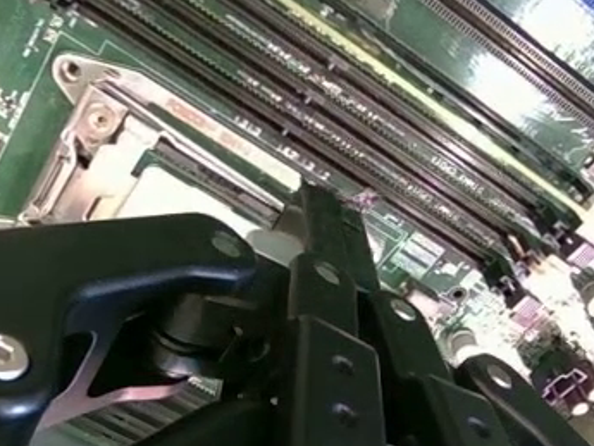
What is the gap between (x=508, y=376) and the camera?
0.119m

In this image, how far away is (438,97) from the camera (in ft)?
0.575

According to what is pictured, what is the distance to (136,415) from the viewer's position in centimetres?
22.3

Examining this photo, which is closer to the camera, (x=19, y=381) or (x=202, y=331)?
(x=19, y=381)

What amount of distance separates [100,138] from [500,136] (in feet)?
0.341

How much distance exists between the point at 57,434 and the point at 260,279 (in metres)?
0.151

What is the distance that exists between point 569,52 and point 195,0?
0.303ft

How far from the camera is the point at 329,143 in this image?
181 millimetres

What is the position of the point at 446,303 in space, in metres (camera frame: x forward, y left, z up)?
(0.207, -0.045, -0.025)

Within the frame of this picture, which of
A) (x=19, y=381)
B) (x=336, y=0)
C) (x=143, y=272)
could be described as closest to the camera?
(x=19, y=381)

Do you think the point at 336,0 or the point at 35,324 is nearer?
the point at 35,324

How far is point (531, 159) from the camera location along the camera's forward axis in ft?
0.595

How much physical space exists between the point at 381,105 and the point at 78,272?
0.106 meters

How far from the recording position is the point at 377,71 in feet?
0.564

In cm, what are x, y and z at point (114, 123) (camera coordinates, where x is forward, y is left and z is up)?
(17.5, 4.7, 2.5)

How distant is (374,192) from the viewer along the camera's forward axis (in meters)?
0.187

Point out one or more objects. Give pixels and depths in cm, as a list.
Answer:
- socket (124, 147): 17.5 cm

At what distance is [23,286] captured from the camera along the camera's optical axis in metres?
0.081
